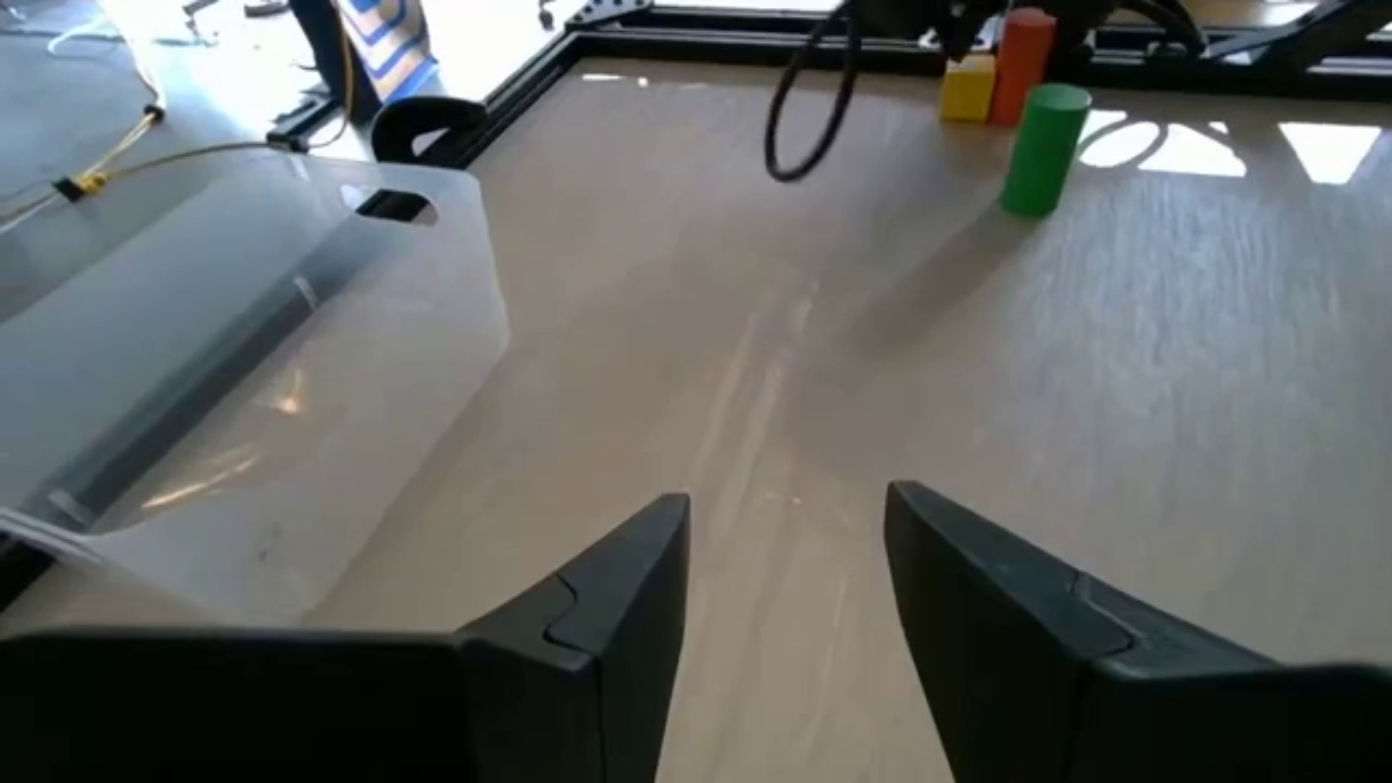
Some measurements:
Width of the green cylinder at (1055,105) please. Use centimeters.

2.8 centimeters.

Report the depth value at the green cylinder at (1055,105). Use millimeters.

352 millimeters.

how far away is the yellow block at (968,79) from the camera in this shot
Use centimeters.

45.0 centimeters.

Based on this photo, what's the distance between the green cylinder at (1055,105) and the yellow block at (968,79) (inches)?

4.5 inches.

